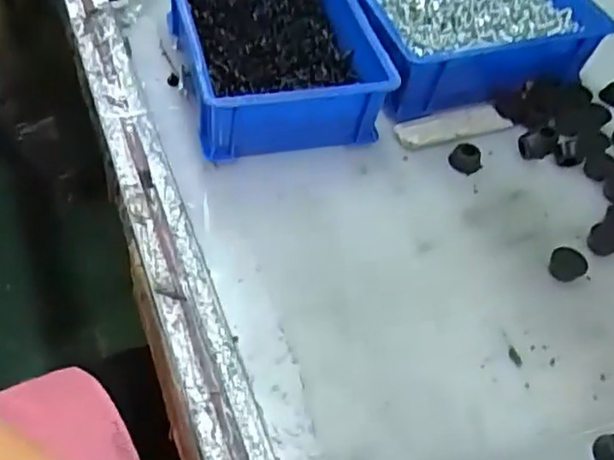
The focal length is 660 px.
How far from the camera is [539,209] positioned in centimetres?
51.8

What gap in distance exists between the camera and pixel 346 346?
0.42m

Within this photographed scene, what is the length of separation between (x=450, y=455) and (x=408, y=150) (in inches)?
9.82

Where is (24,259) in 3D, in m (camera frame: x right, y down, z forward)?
(-0.557, 0.058, 1.254)

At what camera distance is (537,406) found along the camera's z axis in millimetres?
415

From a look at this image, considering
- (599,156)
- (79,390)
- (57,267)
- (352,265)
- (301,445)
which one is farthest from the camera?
(57,267)

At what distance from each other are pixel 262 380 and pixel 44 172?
1035mm

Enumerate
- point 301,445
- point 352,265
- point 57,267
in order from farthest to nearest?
point 57,267 → point 352,265 → point 301,445

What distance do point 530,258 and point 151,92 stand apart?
1.065ft

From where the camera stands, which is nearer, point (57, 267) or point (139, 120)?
point (139, 120)

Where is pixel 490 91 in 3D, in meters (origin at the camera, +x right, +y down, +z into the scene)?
(0.155, -0.117, 0.580)

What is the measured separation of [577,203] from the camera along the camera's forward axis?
528 mm

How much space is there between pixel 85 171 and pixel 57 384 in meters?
0.81

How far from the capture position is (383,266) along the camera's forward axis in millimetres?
456

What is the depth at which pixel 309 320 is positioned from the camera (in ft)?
1.41

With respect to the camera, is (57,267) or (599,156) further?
(57,267)

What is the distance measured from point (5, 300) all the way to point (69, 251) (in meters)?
0.16

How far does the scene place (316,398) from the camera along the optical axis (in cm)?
39.8

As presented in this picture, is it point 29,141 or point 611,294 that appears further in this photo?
point 29,141

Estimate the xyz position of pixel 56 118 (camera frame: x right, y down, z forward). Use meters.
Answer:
(-0.509, -0.227, 1.310)

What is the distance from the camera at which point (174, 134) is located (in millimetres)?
514

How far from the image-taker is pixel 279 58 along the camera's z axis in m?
0.54

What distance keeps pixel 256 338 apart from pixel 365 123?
195 mm
